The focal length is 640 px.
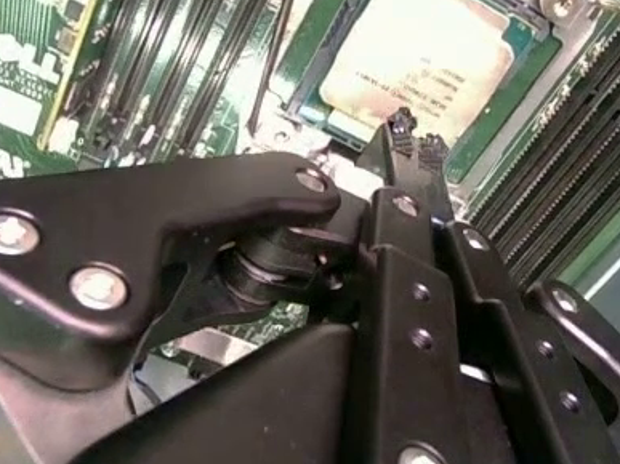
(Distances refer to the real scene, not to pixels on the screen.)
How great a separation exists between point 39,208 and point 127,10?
10.3 centimetres

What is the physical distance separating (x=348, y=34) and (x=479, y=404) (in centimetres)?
10.6

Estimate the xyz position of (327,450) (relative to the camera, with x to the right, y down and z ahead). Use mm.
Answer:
(2, 24, 71)

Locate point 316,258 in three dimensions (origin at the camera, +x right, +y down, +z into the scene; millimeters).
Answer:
(1, 5, 116)

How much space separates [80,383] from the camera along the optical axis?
72mm

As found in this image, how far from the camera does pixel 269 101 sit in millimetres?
178

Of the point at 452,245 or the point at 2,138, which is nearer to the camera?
the point at 452,245

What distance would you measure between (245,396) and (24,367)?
0.078ft

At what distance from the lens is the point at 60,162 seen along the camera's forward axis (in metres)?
0.198

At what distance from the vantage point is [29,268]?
7.1 cm

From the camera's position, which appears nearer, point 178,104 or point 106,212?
point 106,212

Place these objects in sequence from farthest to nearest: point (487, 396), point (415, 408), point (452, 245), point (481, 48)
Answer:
point (481, 48), point (452, 245), point (487, 396), point (415, 408)

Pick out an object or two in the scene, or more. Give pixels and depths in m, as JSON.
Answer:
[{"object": "cpu", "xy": [422, 53], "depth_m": 0.164}]

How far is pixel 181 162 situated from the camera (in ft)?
0.335

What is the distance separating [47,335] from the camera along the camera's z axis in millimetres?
68

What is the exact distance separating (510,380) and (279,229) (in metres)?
0.044

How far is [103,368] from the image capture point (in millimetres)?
72

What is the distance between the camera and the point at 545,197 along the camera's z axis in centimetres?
19.3
